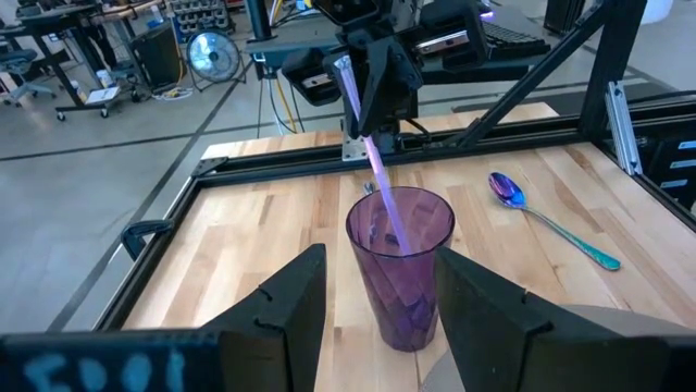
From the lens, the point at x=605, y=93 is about 0.563 m away.
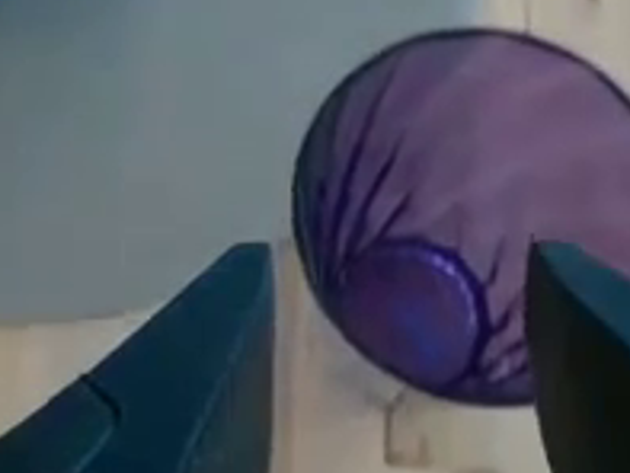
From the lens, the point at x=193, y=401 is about 0.072 m away.
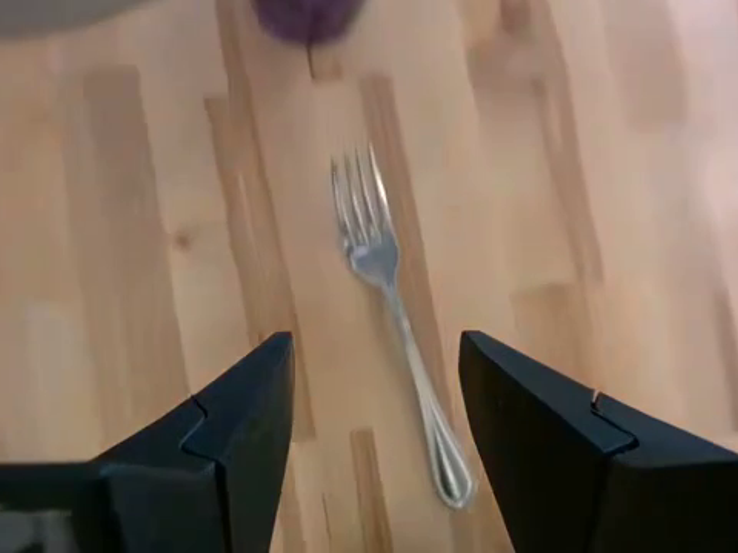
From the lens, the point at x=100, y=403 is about 0.236 m away.
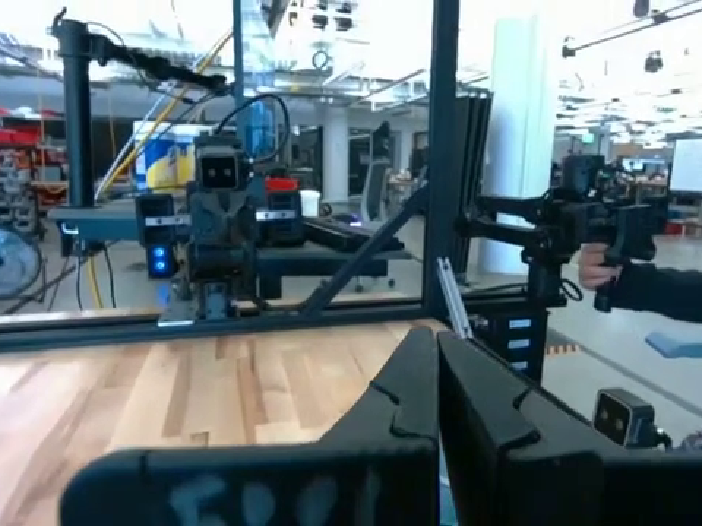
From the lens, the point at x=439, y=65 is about 0.708 m away.
